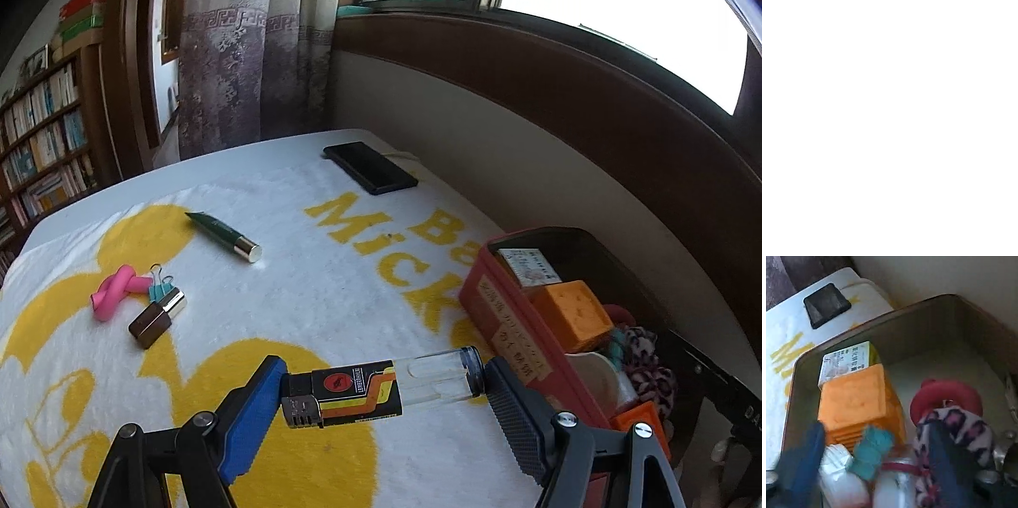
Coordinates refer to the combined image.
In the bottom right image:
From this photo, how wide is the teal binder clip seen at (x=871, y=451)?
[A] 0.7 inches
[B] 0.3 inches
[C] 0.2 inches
A
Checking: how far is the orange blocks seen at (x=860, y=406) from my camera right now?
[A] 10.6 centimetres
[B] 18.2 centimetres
B
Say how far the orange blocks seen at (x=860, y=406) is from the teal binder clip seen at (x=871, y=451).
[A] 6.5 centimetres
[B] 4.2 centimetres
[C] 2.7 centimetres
B
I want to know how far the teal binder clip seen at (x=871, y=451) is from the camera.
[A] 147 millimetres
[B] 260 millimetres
A
